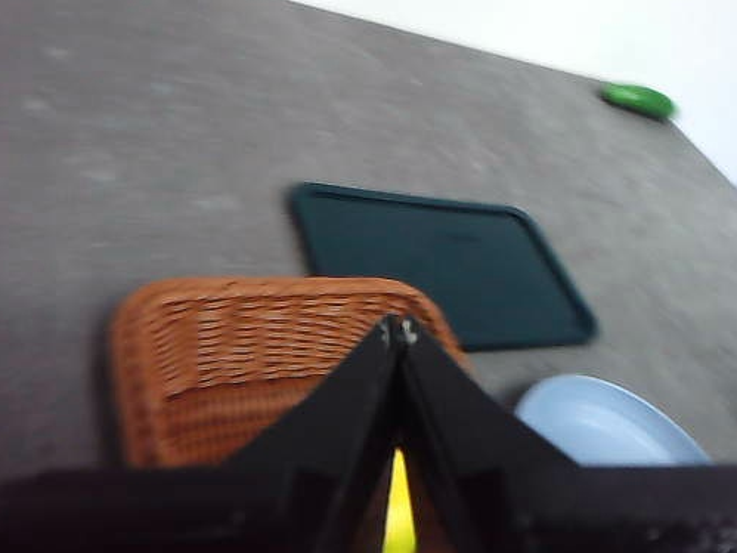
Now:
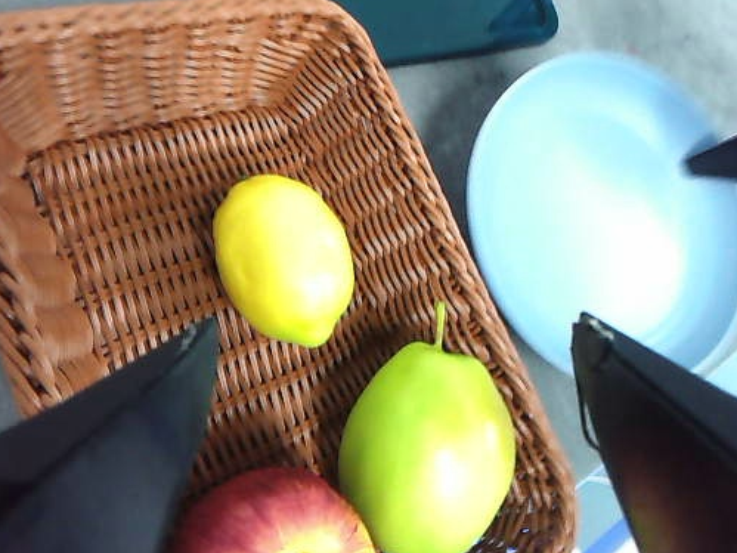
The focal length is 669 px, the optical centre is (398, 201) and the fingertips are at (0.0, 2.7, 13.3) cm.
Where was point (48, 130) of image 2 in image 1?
[184, 377]
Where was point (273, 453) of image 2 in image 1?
out of view
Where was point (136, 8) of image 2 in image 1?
[270, 281]
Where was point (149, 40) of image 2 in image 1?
[275, 306]
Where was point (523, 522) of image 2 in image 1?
out of view
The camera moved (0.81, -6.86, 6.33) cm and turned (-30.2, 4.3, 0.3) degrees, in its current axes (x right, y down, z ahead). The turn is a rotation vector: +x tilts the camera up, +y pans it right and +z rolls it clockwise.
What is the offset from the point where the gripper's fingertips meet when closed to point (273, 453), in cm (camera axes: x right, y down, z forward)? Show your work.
Match in image 1: out of view, so can't triangulate
Depth ≈ 29.7 cm
Right of the camera = (x − centre x) × depth / focal length = (273 − 398) × 29.7 / 669 = -5.5 cm
Down from the camera = (y − centre y) × depth / focal length = (453 − 201) × 29.7 / 669 = 11.2 cm
Offset = (right, down, depth) − fingertips = (-5.5, 11.2, 29.7) − (0.0, 2.7, 13.3) = (-5.5, 8.5, 16.4) cm
Would the fingertips close on that exact spot? no
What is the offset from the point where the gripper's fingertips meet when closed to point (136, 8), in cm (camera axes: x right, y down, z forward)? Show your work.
Match in image 1: (270, 281)
Lens distortion: small
With the camera's turn undone = (270, 281) rotated by (30.2, -4.3, -0.3) degrees = (203, -89)
Parallax in y = -89 − 8 = -97 px
Pixels from centre = -89 − 201 = -290 px
Depth = (focal length × move down − pixels from centre × move ahead) / parallax = (669 × (-6.86) − (-290) × 6.33) / (-97) = (-4589.34 − (-1835.7)) / (-97) = -2753.64 / (-97) = 28.4 cm
Right of the camera = (x − centre x) × depth / focal length = (136 − 398) × 28.4 / 669 = -11.1 cm
Down from the camera = (y − centre y) × depth / focal length = (8 − 201) × 28.4 / 669 = -8.2 cm
Offset = (right, down, depth) − fingertips = (-11.1, -8.2, 28.4) − (0.0, 2.7, 13.3) = (-11.1, -10.9, 15.1) cm
Would the fingertips close on that exact spot? no
